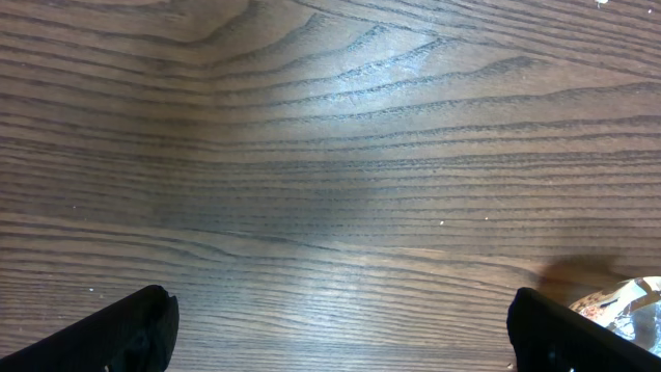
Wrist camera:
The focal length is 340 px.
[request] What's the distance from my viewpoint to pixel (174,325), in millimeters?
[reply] 98 millimeters
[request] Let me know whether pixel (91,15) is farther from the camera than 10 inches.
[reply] No
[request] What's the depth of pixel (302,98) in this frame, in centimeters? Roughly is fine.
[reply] 17 centimeters
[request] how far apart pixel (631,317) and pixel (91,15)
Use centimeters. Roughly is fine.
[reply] 34 centimeters
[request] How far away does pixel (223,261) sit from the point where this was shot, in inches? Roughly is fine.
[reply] 8 inches
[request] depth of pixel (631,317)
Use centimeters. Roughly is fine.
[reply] 20 centimeters
